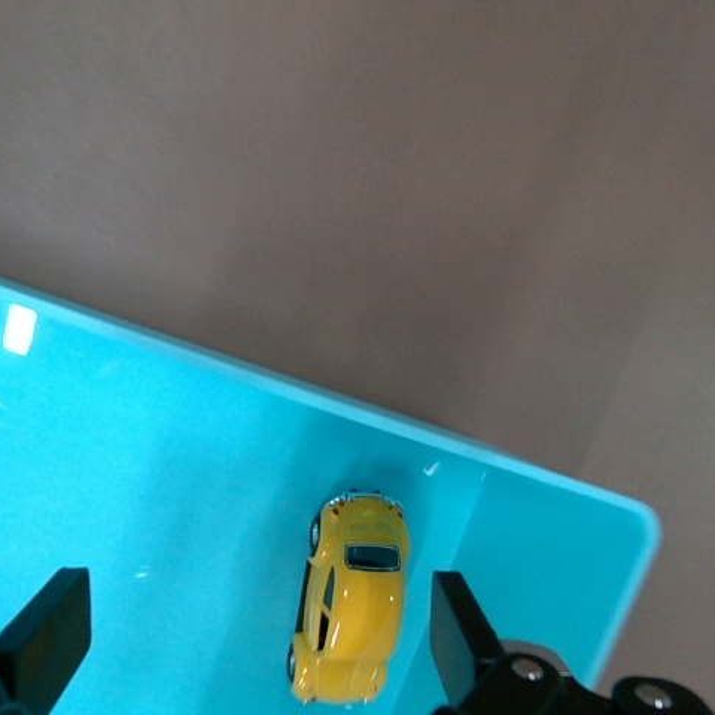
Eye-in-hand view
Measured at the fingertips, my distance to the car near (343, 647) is 3.7 inches.
